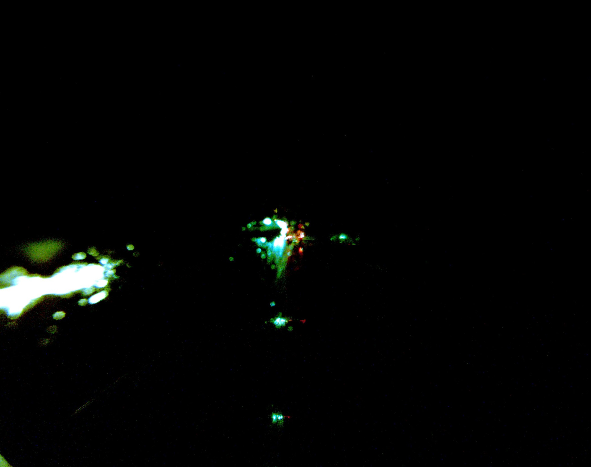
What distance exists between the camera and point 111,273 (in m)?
3.38

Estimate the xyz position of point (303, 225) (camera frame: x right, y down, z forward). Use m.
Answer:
(0.83, -1.61, 53.35)

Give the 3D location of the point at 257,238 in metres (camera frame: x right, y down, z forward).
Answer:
(-9.90, 1.53, 52.54)

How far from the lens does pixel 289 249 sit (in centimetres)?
2445

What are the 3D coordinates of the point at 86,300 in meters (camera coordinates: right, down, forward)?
(-2.86, 0.91, 2.98)

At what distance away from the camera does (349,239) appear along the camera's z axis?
2582 centimetres

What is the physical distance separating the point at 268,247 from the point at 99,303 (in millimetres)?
49962

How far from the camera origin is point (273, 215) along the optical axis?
5309 centimetres

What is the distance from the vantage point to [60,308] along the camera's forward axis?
2970mm

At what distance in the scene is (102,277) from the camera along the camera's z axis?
3.32 meters

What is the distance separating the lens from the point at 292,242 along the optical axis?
2445cm

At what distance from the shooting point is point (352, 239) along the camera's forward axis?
25.9 m

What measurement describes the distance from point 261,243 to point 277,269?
4383cm

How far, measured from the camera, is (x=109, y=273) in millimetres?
3384
